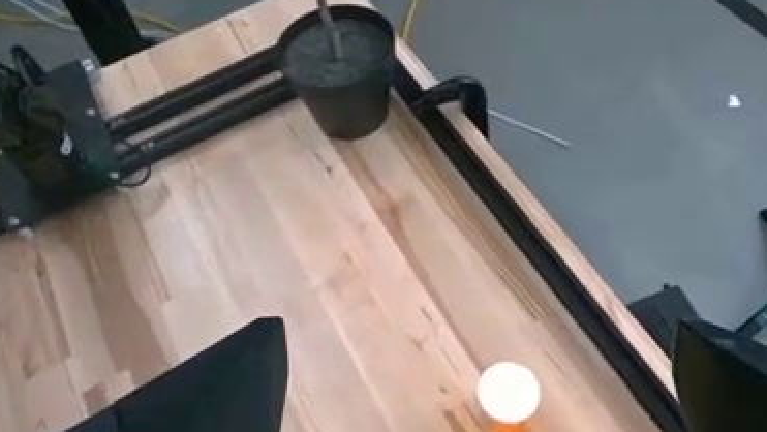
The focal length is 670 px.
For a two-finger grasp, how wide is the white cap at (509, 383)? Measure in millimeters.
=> 45
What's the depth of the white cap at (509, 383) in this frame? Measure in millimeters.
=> 494
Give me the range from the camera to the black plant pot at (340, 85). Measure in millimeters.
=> 642
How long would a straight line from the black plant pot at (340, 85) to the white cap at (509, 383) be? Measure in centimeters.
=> 32.4
